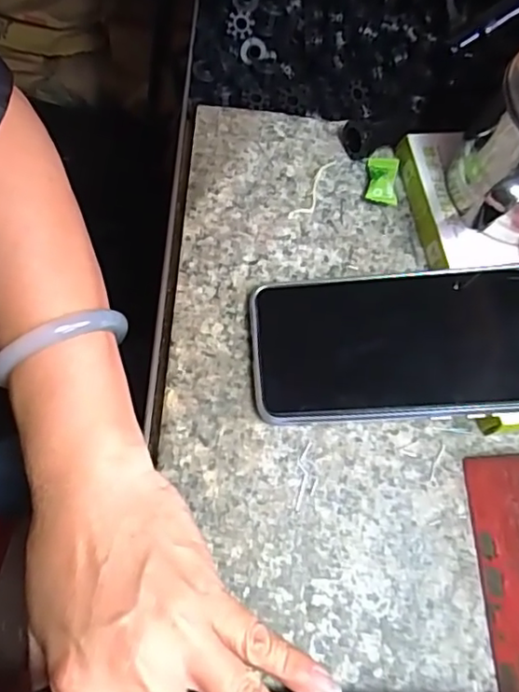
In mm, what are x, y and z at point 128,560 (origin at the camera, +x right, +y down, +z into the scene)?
(-55, 84, 244)

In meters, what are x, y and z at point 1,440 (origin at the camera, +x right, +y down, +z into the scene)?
(-0.188, 0.065, 0.412)

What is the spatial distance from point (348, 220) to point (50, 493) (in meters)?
0.224

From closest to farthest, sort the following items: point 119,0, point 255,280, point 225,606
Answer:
point 225,606 < point 255,280 < point 119,0

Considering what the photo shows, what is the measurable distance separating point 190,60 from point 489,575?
34.7cm

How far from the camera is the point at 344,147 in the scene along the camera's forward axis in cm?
37.1

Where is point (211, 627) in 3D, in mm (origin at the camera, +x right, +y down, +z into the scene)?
(-22, 109, 250)

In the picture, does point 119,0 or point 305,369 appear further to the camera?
point 119,0

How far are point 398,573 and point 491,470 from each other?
0.067 meters

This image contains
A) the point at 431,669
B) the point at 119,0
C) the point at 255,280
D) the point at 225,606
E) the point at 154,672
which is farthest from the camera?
the point at 119,0

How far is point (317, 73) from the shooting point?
15.64 inches

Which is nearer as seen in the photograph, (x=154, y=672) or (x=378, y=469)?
(x=154, y=672)

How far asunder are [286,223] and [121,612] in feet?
0.718

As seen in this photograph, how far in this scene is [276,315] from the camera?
0.317 metres

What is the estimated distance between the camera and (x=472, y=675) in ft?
0.946

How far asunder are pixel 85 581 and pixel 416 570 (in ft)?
0.497

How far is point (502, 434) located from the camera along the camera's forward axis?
326 mm

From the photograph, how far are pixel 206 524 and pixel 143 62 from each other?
1.089 meters

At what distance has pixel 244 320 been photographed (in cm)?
32.2

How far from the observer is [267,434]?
0.305 meters

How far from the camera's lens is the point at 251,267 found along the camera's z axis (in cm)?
33.4

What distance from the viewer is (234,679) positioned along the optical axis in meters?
0.243

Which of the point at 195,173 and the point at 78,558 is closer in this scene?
the point at 78,558
